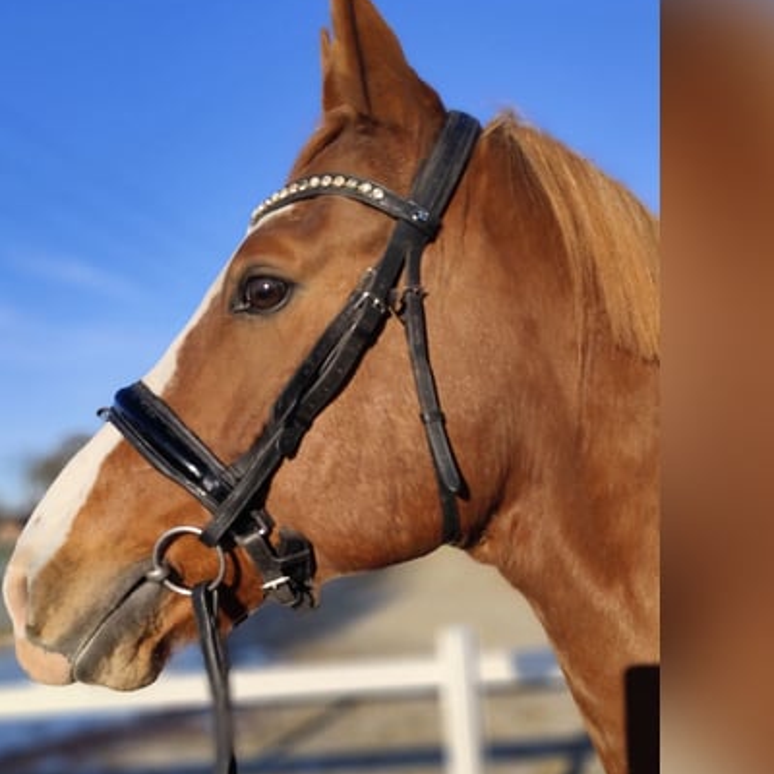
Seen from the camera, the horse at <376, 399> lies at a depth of 1117 mm.
